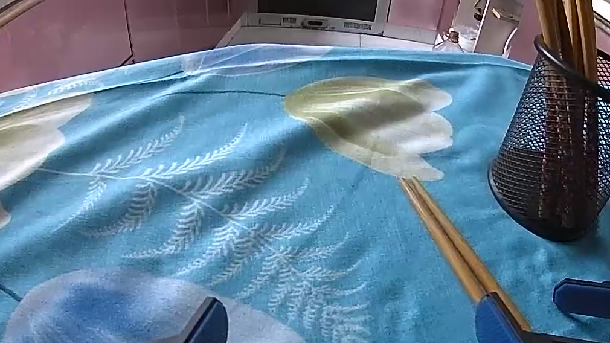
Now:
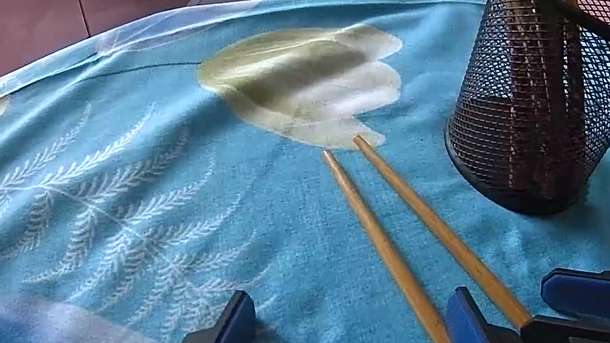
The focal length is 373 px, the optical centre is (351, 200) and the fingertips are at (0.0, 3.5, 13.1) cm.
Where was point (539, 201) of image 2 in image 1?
[560, 229]
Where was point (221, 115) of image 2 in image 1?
[311, 141]
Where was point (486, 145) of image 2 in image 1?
[523, 183]
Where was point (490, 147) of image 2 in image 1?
[525, 184]
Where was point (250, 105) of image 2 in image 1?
[335, 137]
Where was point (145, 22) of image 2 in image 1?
[229, 51]
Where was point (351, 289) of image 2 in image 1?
[423, 282]
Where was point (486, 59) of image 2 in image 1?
[526, 118]
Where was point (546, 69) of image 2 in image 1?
[571, 127]
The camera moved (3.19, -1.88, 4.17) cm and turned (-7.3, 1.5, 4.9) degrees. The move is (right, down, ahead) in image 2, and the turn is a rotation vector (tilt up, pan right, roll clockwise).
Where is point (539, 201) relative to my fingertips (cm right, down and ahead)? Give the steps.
Match in image 1: (560, 229)
Lens distortion: noticeable, but triangulation still works here
Without the rotation = (560, 229) rotated by (7.3, -1.5, -4.9) degrees = (547, 164)
Disparity in y = 164 - 201 = -37 px
Pixels from centre = 164 - 200 = -36 px
Depth = (focal length * move down - pixels from centre * move ahead) / disparity = (373 * (-1.88) - (-36) * 4.17) / (-37) = (-701.24 - (-150.12)) / (-37) = -551.12 / (-37) = 14.9 cm
Right of the camera ≈ 8.2 cm
Down from the camera ≈ 0.0 cm
From the fingertips = (right, down, depth) - fingertips = (8.2, 0.0, 14.9) - (0.0, 3.5, 13.1) = (8.2, -3.5, 1.8) cm
Between the fingers? no
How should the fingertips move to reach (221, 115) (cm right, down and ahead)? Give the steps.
Match in image 1: (311, 141)
Lens distortion: too large to triangulate
Estimated depth ≈ 18.1 cm
Right of the camera ≈ -6.7 cm
Down from the camera ≈ -4.4 cm
From the fingertips = (right, down, depth) - fingertips = (-6.7, -4.4, 18.1) - (0.0, 3.5, 13.1) = (-6.7, -7.9, 5.0) cm
Between the fingers? no
